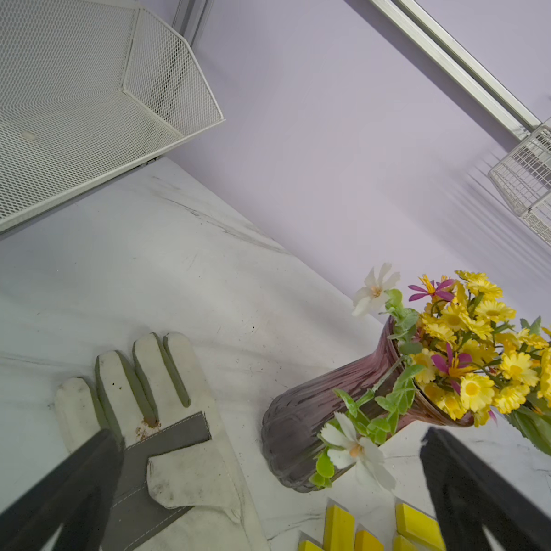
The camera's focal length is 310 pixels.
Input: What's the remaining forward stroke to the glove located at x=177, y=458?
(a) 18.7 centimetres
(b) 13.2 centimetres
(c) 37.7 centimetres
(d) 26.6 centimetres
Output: b
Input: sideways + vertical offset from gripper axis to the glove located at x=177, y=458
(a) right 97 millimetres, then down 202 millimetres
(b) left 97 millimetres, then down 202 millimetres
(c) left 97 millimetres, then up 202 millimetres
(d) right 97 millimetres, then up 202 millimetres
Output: b
